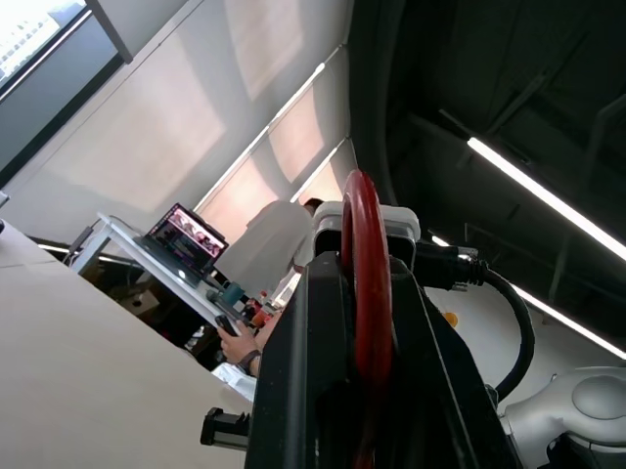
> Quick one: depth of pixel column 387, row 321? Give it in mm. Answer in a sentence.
Pixel column 387, row 321 sits 61 mm from the camera.
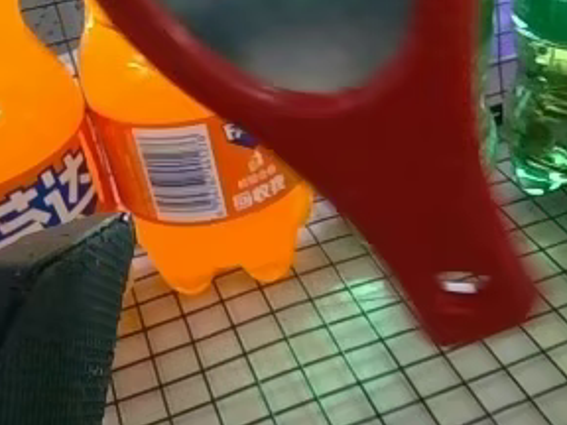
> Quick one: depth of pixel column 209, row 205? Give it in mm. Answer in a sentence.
Pixel column 209, row 205 sits 227 mm from the camera.
